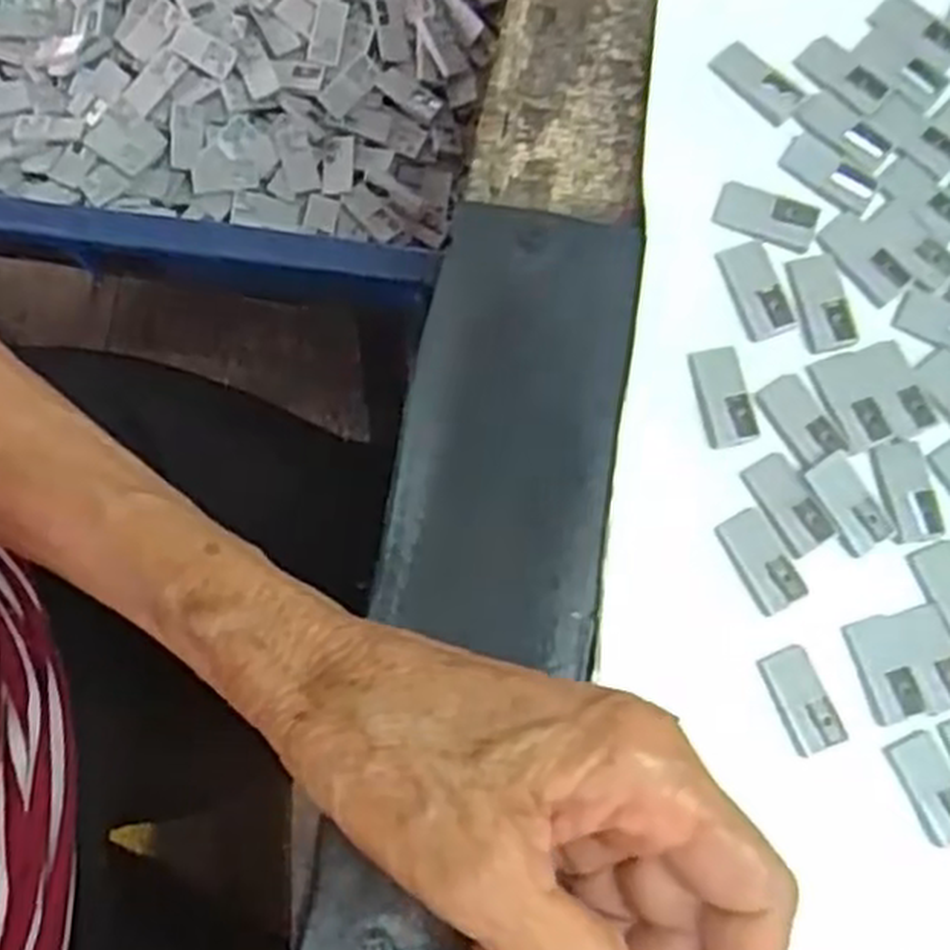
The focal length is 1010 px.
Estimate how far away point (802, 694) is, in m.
0.27
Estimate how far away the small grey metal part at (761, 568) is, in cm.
27.5
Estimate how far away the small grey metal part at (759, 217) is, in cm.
29.1
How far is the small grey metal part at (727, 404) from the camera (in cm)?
28.1
